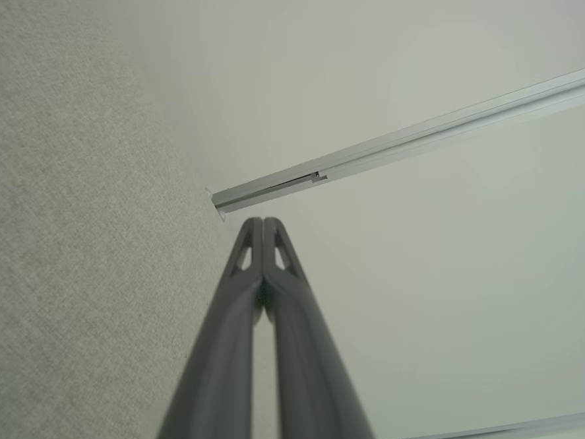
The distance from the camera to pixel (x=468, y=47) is 593 millimeters.
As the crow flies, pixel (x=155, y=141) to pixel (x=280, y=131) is 387 millimeters.
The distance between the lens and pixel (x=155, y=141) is 324 millimeters.
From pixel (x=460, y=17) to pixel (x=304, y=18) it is 277 millimeters.
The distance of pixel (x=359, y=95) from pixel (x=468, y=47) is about 209 millimeters.
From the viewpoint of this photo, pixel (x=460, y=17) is 569 millimeters away.
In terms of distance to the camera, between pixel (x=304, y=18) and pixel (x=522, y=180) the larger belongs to pixel (x=522, y=180).
